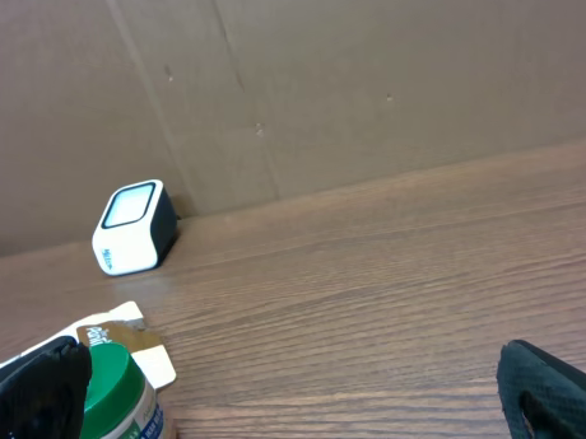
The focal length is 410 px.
[request] Please work out how wide the white barcode scanner is. Use a full sentence.
[reply] In reality, the white barcode scanner is 4.6 inches wide.
[request] What depth would a depth sensor at the camera report for the green-lidded jar? Use a full sentence.
[reply] The distance from the camera to the green-lidded jar is 10.0 inches.
[request] What's the distance from my viewpoint to the white barcode scanner? Use a full sentence.
[reply] The image puts the white barcode scanner at a depth of 21.5 inches.
